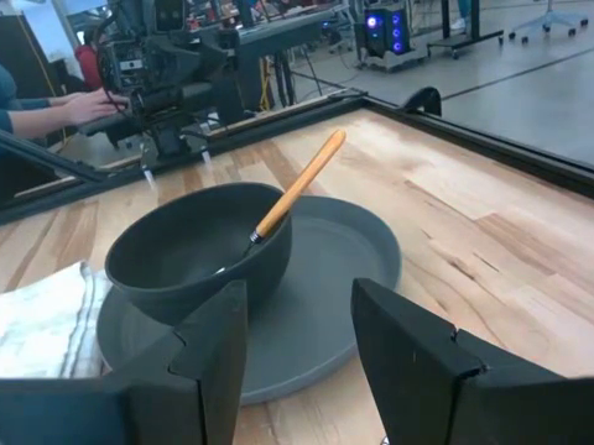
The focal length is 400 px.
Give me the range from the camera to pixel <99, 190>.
68.5 centimetres.

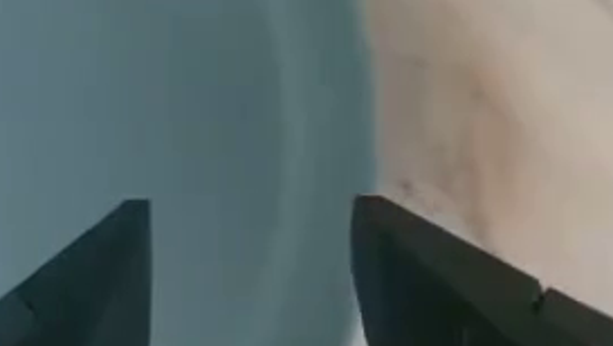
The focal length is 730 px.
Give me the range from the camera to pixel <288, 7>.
14.8 centimetres.

